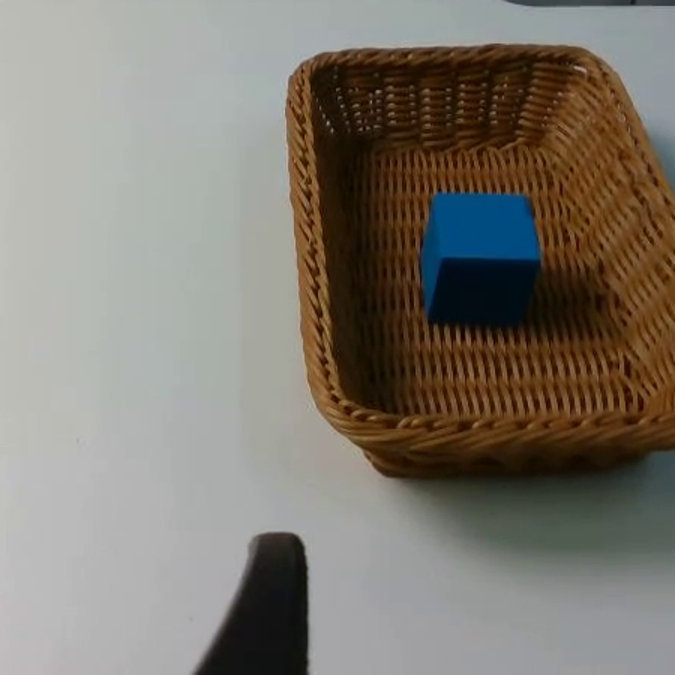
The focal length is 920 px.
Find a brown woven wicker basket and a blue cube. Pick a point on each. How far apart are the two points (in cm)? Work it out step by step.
Brown woven wicker basket: pixel (609, 375), depth: about 47.7 cm
Blue cube: pixel (479, 254), depth: about 46.4 cm
Offset across the image: about 9.3 cm
Depth offset = 47.7 - 46.4 = 1.3 cm
Straight-line distance = sqrt(offset across the image^2 + depth offset^2) = sqrt(9.3^2 + 1.3^2) = 9.4 cm
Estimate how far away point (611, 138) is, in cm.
53.6
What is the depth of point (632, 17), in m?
0.72
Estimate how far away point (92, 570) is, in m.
0.43
